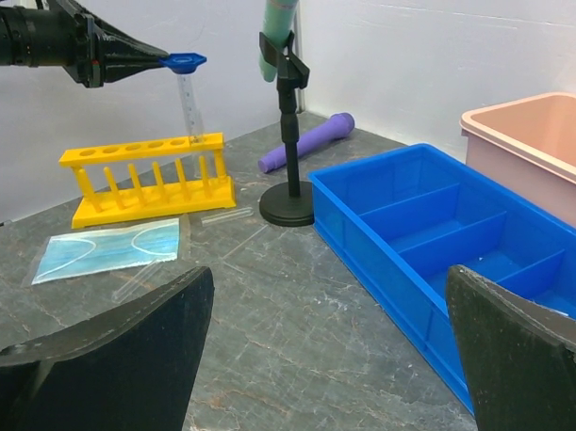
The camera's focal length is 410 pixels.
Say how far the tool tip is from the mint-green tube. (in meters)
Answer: ~0.401 meters.
